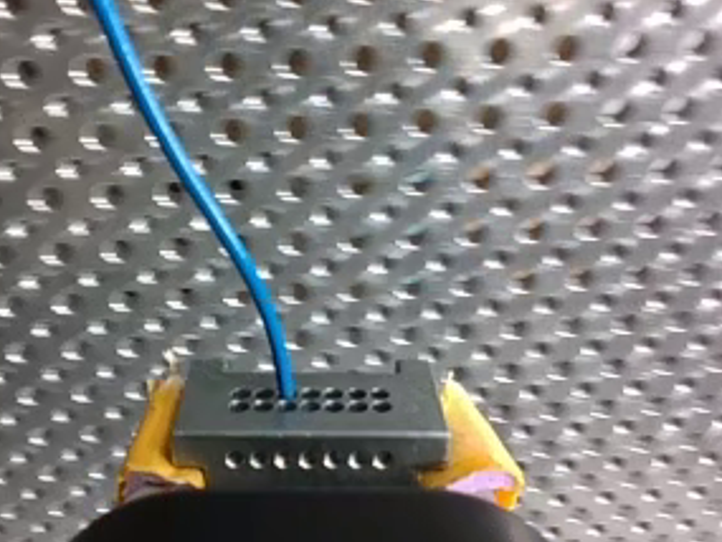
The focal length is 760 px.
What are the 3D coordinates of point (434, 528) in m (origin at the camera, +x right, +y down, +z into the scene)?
(0.008, 0.027, 0.079)

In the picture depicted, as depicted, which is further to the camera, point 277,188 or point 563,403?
point 563,403

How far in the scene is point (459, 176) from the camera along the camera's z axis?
0.252 meters

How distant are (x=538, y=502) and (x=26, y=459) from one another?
0.215m

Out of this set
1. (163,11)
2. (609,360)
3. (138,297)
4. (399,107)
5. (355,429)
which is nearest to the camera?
(355,429)

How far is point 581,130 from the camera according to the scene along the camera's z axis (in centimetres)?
24.9

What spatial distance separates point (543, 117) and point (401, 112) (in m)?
0.045

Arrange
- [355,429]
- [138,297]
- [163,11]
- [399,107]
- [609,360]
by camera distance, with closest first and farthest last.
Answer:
[355,429] < [163,11] < [399,107] < [138,297] < [609,360]

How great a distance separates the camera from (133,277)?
0.848 feet

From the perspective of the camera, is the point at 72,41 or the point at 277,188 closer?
the point at 72,41

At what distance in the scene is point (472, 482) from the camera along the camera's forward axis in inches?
4.48

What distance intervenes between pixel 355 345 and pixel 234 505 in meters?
0.203

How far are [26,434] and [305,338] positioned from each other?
0.117 meters

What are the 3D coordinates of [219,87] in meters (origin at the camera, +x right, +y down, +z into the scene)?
(-0.043, -0.055, 0.230)

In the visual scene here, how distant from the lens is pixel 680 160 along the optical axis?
0.846ft

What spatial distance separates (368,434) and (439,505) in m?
0.030

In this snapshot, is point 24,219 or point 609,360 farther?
point 609,360

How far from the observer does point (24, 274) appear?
25.4cm

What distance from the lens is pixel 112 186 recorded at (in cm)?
24.2

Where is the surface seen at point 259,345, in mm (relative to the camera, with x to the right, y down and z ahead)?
(-37, 28, 278)

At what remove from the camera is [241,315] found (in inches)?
10.67

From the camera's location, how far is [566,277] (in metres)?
0.276

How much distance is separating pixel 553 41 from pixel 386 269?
89mm
